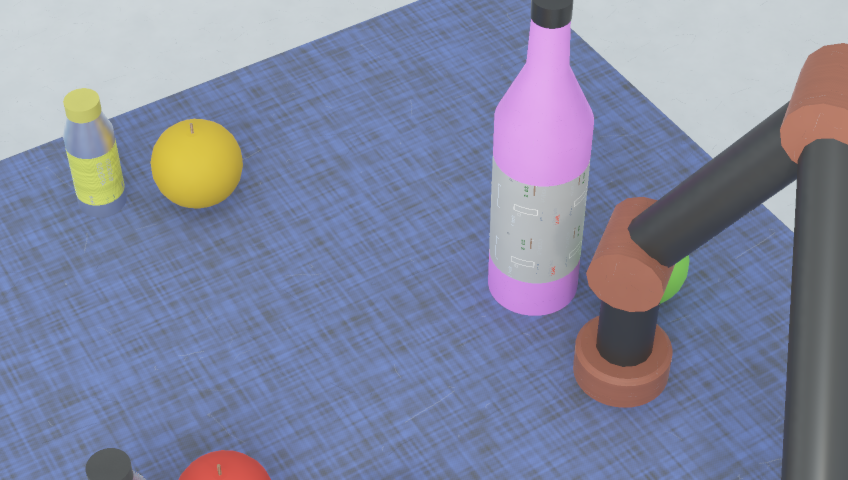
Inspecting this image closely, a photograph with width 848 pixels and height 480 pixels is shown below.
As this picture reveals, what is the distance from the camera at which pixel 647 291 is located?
3.740 ft

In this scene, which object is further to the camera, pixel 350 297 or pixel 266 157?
pixel 266 157

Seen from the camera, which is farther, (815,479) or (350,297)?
(350,297)

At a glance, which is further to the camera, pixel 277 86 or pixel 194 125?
pixel 277 86

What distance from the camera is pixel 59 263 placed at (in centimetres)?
134.9

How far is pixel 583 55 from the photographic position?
1540mm

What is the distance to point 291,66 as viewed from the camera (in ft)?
5.02

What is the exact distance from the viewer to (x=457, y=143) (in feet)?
4.77

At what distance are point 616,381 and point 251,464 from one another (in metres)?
0.29

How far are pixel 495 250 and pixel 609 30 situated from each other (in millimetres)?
1529

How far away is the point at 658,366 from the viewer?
122.4 centimetres

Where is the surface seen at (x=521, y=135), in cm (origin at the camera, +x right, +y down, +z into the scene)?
(7.3, -7.8, 117.3)

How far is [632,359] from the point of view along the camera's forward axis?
3.996 ft

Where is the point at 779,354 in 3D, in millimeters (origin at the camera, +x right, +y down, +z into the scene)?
(289, 93, 1277)

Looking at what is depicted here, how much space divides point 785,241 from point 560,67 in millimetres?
332

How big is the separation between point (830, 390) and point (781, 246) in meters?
0.41

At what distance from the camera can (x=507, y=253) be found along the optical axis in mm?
1266
